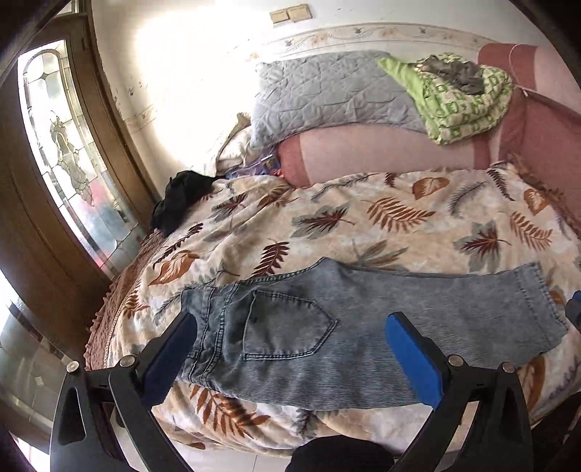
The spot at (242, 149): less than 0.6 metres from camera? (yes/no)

no

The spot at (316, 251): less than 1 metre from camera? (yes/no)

yes

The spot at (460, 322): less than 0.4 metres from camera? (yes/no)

yes

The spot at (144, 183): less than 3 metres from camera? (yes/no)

yes

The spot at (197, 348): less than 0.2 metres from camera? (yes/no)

no

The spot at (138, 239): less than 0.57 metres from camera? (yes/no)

no

